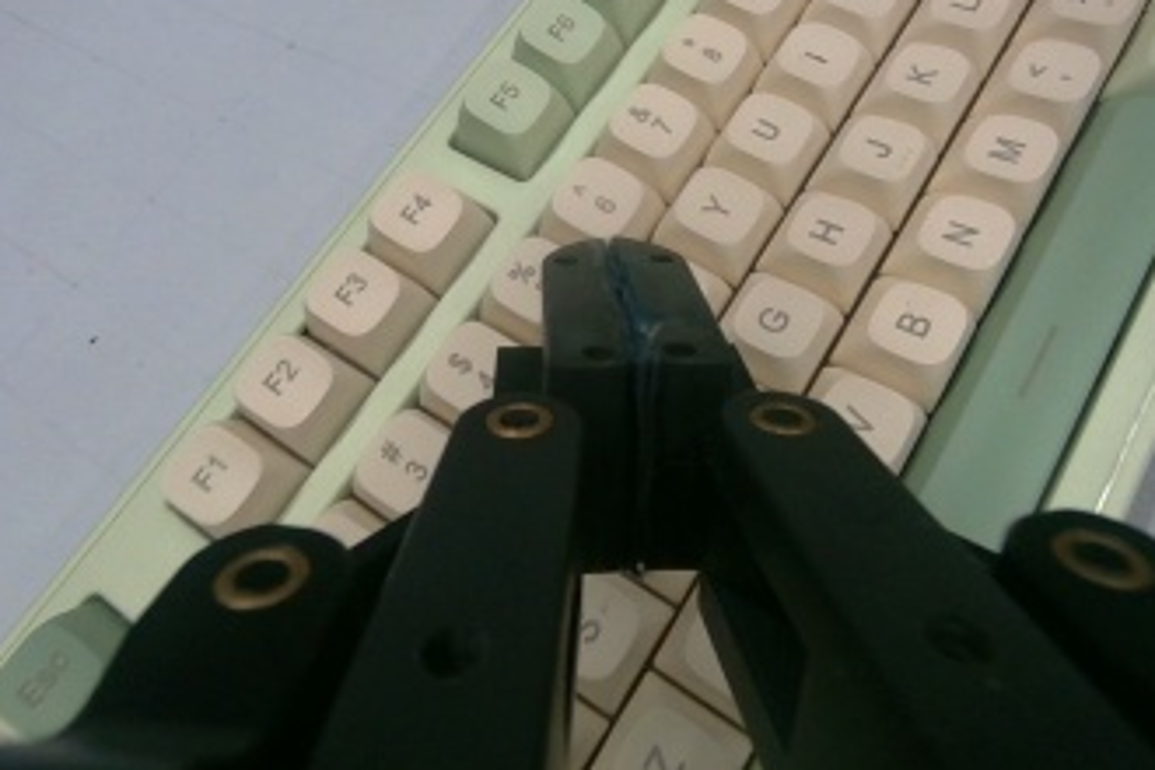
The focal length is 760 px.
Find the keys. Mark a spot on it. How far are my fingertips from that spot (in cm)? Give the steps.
Where the fingertips would meet: pixel (601, 321), depth ≈ 10.8 cm
Keys: pixel (778, 309), depth ≈ 12.4 cm
Forward = object depth - fingertip depth = 12.4 - 10.8 = 1.6 cm
Right of the fingertips ≈ 3.0 cm
Down from the fingertips ≈ -0.3 cm
Straight-line distance = √(forward² + right² + down²) = √(1.6² + 3.0² + (-0.3)²) = 3.4 cm
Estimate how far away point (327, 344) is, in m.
0.136
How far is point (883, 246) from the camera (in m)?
0.131
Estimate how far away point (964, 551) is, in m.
0.060
